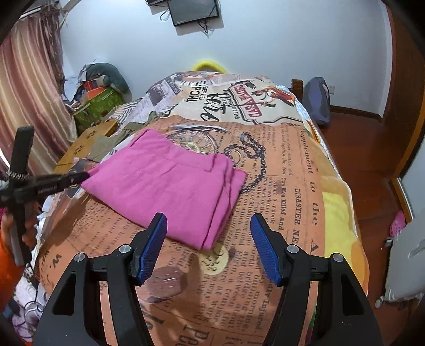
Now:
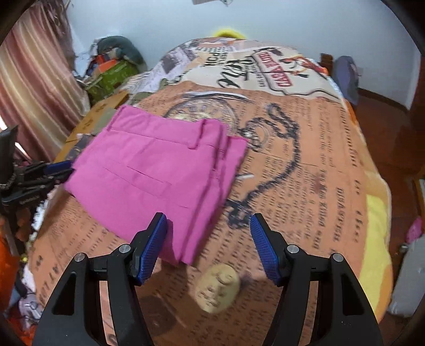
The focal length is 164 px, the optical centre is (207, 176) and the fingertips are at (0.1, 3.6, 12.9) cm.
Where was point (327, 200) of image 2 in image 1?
[287, 197]
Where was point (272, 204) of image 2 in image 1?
[245, 203]
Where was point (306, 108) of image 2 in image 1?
[272, 133]
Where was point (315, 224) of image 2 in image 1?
[278, 213]
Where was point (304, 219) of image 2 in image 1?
[270, 211]
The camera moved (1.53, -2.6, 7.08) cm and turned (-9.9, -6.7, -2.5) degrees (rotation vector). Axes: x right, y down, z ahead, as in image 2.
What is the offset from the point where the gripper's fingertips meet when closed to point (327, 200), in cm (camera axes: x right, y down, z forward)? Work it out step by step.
Same point in image 1: (287, 197)
Lens distortion: significant, but it mostly cancels in the depth
Corrected for the turn = (287, 197) rotated by (9.9, 6.7, 2.5) degrees = (311, 173)
Parallax in y = 173 − 200 = -27 px
Pixels from centre = 173 − 176 = -3 px
Depth = (focal length × move down − pixels from centre × move ahead) / parallax = (164 × (-2.6) − (-3) × 7.08) / (-27) = (-426.4 − (-21.24)) / (-27) = -405.16 / (-27) = 15.0 cm
Right of the camera ≈ 13.7 cm
Down from the camera ≈ 2.7 cm
From the fingertips = (right, down, depth) − fingertips = (13.7, 2.7, 15.0) − (0.1, 3.6, 12.9) = (13.6, -0.9, 2.1) cm
Between the fingers? no
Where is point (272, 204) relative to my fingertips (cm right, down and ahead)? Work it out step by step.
Same point in image 1: (245, 203)
Lens distortion: small
Corrected for the turn = (245, 203) rotated by (9.9, 6.7, 2.5) degrees = (265, 177)
Parallax in y = 177 − 204 = -27 px
Pixels from centre = 177 − 176 = 1 px
Depth = (focal length × move down − pixels from centre × move ahead) / parallax = (164 × (-2.6) − 1 × 7.08) / (-27) = (-426.4 − 7.08) / (-27) = -433.48 / (-27) = 16.1 cm
Right of the camera ≈ 6.8 cm
Down from the camera ≈ 2.9 cm
From the fingertips = (right, down, depth) − fingertips = (6.8, 2.9, 16.1) − (0.1, 3.6, 12.9) = (6.7, -0.7, 3.2) cm
Between the fingers? no
